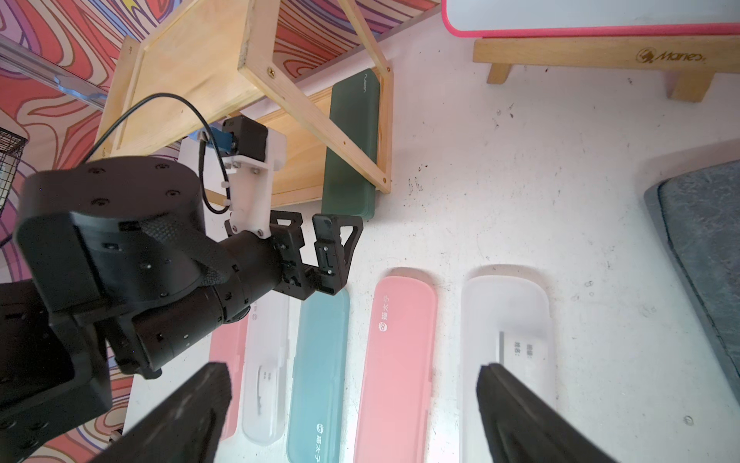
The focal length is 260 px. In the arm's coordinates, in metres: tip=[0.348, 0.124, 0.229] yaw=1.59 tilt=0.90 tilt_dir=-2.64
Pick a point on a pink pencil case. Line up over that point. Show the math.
Pink pencil case: at (397, 381)
Where the gripper would land: (458, 340)
Offset right in the image ≈ -0.067 m
Offset up in the image ≈ -0.042 m
Image right, in the arm's axes = (cos(yaw), sin(yaw)) = (cos(1.59), sin(1.59)) = (-0.019, 1.000)
Image up, in the arm's axes = (-sin(yaw), cos(yaw)) = (-1.000, -0.019)
Move = offset right × image right + offset up × image up = -0.067 × (-0.019, 1.000) + (-0.042) × (-1.000, -0.019) = (0.043, -0.066) m
Goal = tip + move = (0.348, 0.124) + (0.043, -0.066) = (0.391, 0.058) m
Length of the move = √(0.043² + (-0.066)²) = 0.079 m
Lined up to begin with (within 0.02 m)? 0.079 ≥ 0.02, so no
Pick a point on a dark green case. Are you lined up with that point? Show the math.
Dark green case: at (355, 93)
Where the gripper would land: (458, 340)
Offset right in the image ≈ -0.098 m
Offset up in the image ≈ 0.298 m
Image right, in the arm's axes = (cos(yaw), sin(yaw)) = (cos(1.59), sin(1.59)) = (-0.019, 1.000)
Image up, in the arm's axes = (-sin(yaw), cos(yaw)) = (-1.000, -0.019)
Move = offset right × image right + offset up × image up = -0.098 × (-0.019, 1.000) + 0.298 × (-1.000, -0.019) = (-0.296, -0.104) m
Goal = tip + move = (0.348, 0.124) + (-0.296, -0.104) = (0.052, 0.020) m
Length of the move = √((-0.296)² + (-0.104)²) = 0.314 m
Lined up (within 0.02 m)? 0.314 ≥ 0.02, so no
